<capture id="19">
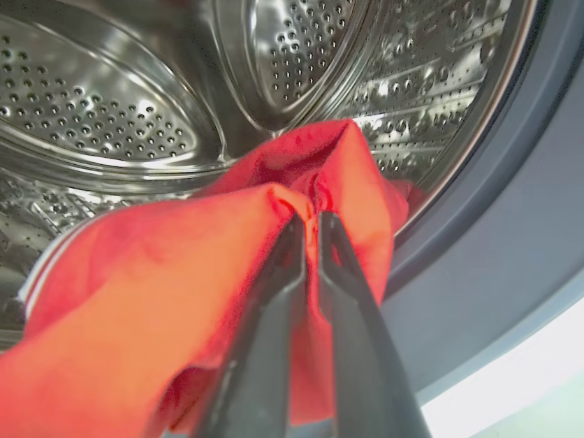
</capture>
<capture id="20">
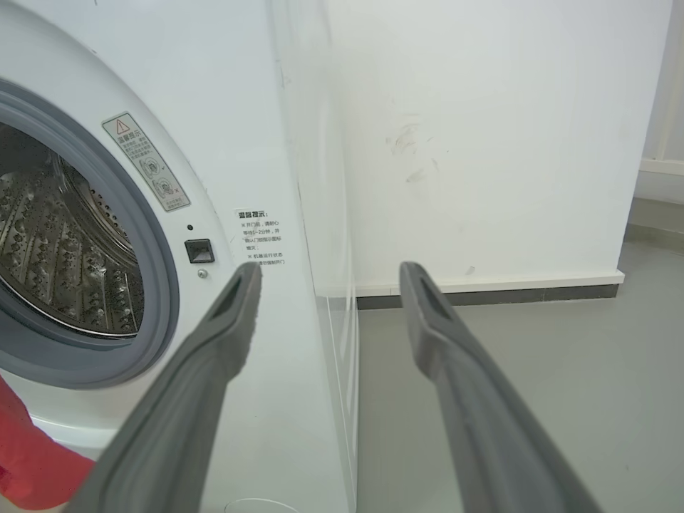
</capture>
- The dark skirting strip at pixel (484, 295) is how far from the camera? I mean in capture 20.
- About 38.8 inches
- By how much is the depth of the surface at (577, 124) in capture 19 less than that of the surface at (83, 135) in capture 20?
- 4.9 inches
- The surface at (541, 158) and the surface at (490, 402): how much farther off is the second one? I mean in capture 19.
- About 3.2 inches
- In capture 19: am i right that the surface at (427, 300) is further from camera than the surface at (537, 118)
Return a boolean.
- True
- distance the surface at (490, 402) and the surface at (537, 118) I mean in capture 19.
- About 8.0 inches
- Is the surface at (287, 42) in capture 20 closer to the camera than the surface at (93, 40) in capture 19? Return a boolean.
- True
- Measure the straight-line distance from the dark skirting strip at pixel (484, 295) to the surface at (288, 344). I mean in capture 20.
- About 31.3 inches
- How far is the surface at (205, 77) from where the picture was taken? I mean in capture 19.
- About 16.4 inches
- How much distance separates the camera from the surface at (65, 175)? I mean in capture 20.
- About 26.7 inches
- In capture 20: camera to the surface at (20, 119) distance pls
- About 10.2 inches
